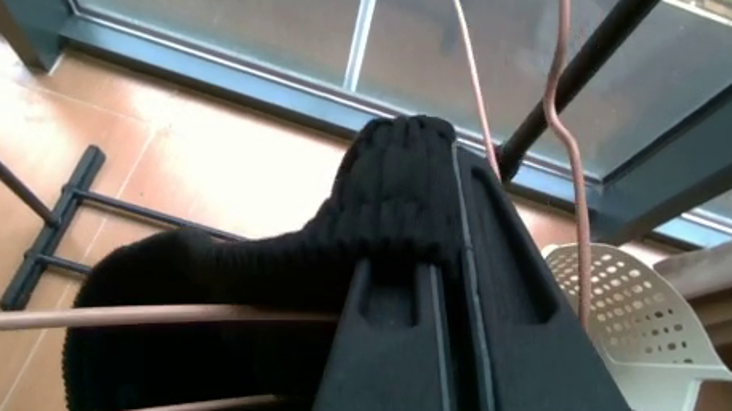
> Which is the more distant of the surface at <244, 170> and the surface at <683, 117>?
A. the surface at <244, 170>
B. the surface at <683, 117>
A
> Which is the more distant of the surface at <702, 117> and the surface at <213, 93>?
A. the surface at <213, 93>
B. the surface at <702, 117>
A
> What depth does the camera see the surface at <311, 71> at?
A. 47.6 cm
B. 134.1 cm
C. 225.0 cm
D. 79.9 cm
B
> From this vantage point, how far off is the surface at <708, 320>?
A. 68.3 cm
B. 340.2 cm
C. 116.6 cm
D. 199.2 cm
C
